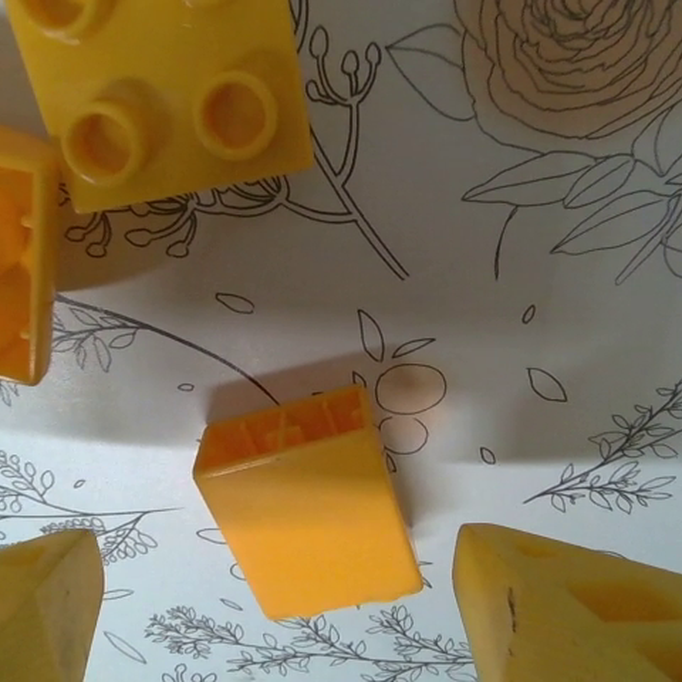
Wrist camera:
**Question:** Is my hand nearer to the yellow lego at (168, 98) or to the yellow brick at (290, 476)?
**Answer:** the yellow brick

